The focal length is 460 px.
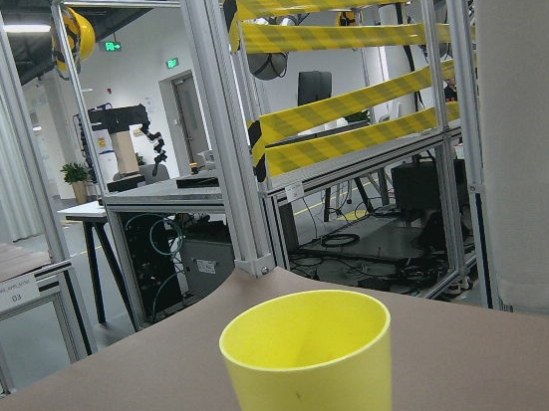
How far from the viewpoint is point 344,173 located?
167.8cm

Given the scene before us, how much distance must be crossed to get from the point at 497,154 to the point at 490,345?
25.17 inches

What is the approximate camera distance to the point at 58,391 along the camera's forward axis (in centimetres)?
37.2

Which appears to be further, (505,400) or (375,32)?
(375,32)

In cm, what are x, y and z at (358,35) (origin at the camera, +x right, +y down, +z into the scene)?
(31.8, -64.9, 177.1)

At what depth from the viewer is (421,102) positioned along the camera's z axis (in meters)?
2.216

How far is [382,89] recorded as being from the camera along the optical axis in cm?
188.6

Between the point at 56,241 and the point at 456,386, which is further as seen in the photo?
the point at 56,241

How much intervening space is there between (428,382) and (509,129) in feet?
2.282

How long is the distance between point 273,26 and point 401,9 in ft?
2.949

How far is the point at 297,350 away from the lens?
0.813 ft

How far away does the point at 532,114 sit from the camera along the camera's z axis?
0.838m

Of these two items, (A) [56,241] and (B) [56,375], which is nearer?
(B) [56,375]

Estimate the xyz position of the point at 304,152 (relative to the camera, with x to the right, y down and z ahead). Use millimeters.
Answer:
(101, -178, 1560)

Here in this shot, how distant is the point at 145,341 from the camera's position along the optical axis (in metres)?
0.431

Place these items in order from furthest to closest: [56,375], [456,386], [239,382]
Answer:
[56,375]
[456,386]
[239,382]

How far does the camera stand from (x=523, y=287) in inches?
35.26

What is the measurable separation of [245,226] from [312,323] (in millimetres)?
281

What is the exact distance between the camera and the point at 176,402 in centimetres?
33.1

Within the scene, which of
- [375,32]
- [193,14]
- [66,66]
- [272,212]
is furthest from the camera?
[66,66]

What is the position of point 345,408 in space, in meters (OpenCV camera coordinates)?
(0.028, 0.080, 0.180)

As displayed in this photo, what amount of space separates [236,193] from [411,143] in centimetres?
162.5

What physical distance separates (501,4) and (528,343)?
2.310ft
